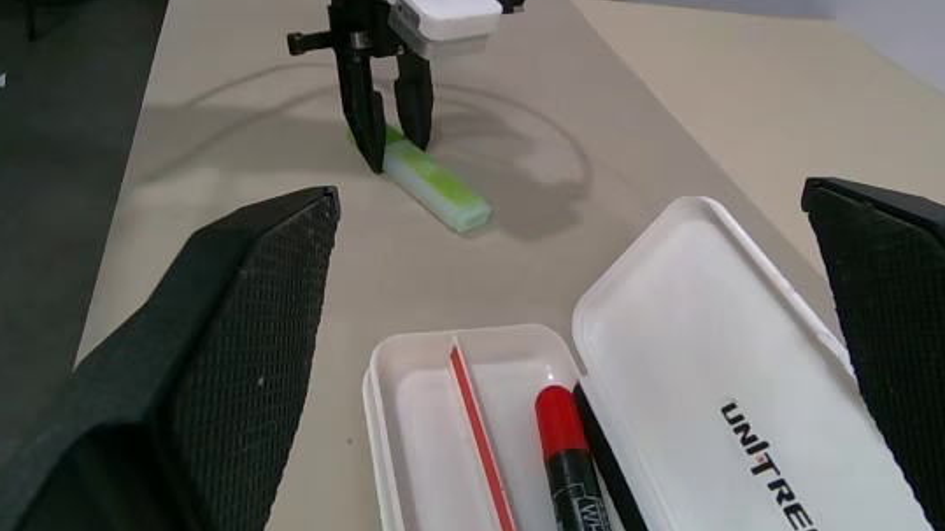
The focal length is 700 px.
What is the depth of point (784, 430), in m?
0.241
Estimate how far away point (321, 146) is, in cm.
43.4
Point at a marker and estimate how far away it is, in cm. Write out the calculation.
Pixel: (575, 496)
Endpoints: (550, 494), (597, 485)
Size in the image = √((597 - 550)² + (494 - 485)²) = 48 px
Real size ≈ 1.7 cm
Depth = focal length · real size / size in the image = 700 · 1.7 / 48 = 24.8 cm
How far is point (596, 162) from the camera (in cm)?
48.9
